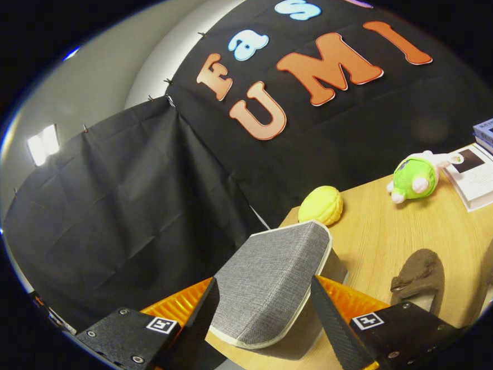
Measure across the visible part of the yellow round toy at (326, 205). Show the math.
Physical size ≈ 13.2 cm
Opposite edges: (302, 202), (343, 208)
Size in the image = √((343 - 302)² + (208 - 202)²) = 41 px
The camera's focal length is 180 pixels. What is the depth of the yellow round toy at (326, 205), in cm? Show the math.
Depth = focal length × physical size / size in the image = 180 × 13.2 / 41 = 58.0 cm
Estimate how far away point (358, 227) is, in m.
0.461
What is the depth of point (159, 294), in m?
0.695
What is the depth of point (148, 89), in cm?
111.9
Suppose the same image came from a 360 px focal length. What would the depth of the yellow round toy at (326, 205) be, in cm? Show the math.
Depth = focal length × physical size / size in the image = 360 × 13.2 / 41 = 115.9 cm
